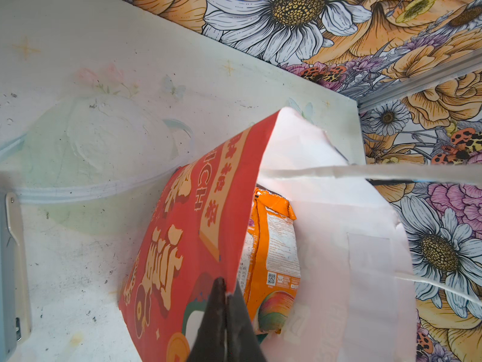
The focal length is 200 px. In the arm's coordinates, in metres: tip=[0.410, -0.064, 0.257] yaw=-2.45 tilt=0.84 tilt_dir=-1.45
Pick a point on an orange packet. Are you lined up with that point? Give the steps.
Orange packet: at (276, 250)
Where the gripper would land if it went straight down: (139, 245)
Offset right in the image ≈ 0.117 m
Offset up in the image ≈ 0.000 m
Image right, in the arm's axes = (cos(yaw), sin(yaw)) = (cos(-2.45), sin(-2.45)) = (-0.770, -0.638)
Image up, in the arm's axes = (-sin(yaw), cos(yaw)) = (0.638, -0.770)
Move = offset right · image right + offset up · image up = 0.117 · (-0.770, -0.638) + 0.000 · (0.638, -0.770) = (-0.090, -0.075) m
Target = tip + move = (0.410, -0.064) + (-0.090, -0.075) = (0.320, -0.139) m
Distance to move = √((-0.090)² + (-0.075)²) = 0.117 m
Lined up (within 0.02 m)? 0.117 ≥ 0.02, so no
